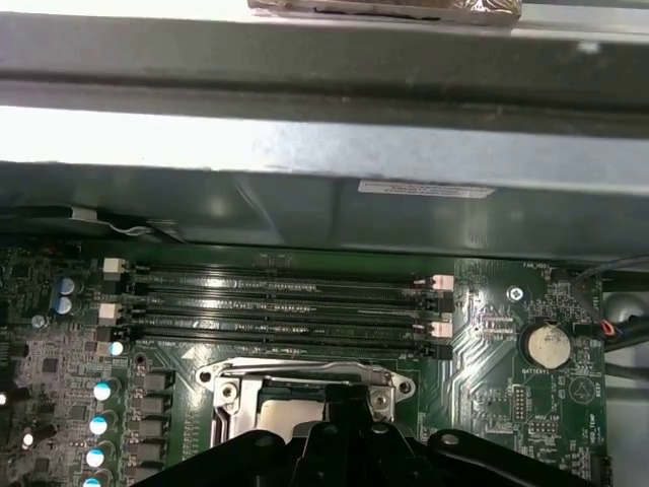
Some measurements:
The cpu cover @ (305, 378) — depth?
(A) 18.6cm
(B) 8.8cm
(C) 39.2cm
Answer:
(A)
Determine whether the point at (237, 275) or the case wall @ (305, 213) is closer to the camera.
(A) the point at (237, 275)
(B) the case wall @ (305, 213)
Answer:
(B)
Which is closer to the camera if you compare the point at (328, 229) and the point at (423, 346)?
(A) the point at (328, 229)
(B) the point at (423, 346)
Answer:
(A)
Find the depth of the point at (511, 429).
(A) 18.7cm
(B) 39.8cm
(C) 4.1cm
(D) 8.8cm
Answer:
(A)
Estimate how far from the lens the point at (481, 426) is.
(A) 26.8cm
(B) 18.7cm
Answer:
(B)
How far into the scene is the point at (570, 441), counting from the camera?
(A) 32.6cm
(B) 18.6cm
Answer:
(B)
